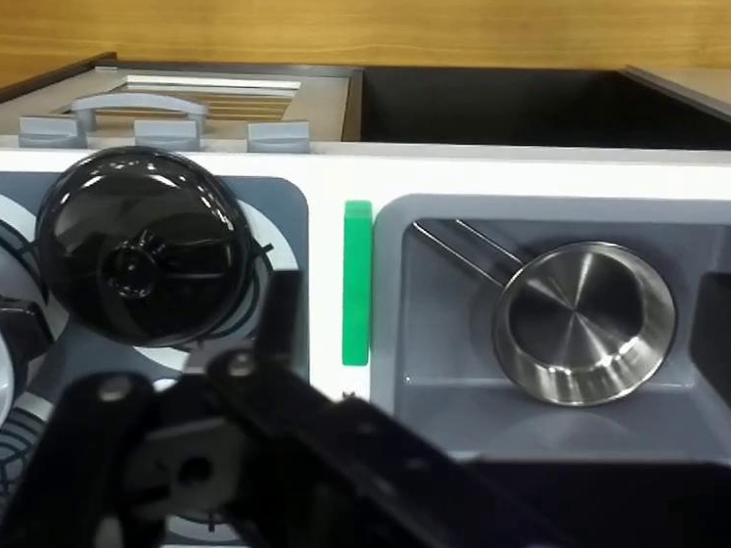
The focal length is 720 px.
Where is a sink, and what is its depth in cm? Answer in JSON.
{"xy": [604, 208], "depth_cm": 39.9}
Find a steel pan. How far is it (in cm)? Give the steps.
Position in the image: (575, 314)
Endpoints: (527, 392), (548, 251)
Size in pixels = √((548 - 527)² + (392 - 251)²) = 143 px
Physical size ≈ 9.8 cm
Distance = focal length × physical size / size in pixels = 720 × 9.8 / 143 = 49.3 cm
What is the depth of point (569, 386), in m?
0.494
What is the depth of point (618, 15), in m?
0.874
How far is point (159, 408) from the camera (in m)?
0.110
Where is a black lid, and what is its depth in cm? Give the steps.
Position in the image: (136, 237)
Endpoints: (51, 187), (238, 307)
Size in pixels = √((238 - 51)² + (307 - 187)²) = 222 px
Physical size ≈ 12.1 cm
Distance = focal length × physical size / size in pixels = 720 × 12.1 / 222 = 39.2 cm
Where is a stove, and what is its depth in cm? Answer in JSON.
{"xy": [288, 202], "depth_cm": 40.1}
